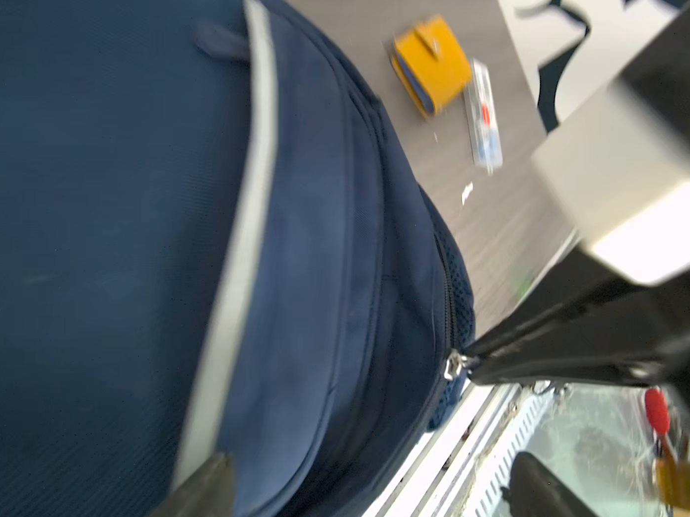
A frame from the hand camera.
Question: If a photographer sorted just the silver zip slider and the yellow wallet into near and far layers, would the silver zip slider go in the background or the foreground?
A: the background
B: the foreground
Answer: B

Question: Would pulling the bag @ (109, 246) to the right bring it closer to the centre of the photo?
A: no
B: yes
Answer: B

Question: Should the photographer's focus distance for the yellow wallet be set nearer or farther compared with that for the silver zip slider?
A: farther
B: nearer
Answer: A

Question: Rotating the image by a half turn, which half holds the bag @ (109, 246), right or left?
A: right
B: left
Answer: A

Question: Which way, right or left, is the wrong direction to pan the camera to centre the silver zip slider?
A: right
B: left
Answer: B

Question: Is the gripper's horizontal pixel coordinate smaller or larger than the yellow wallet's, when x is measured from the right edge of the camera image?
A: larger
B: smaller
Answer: A

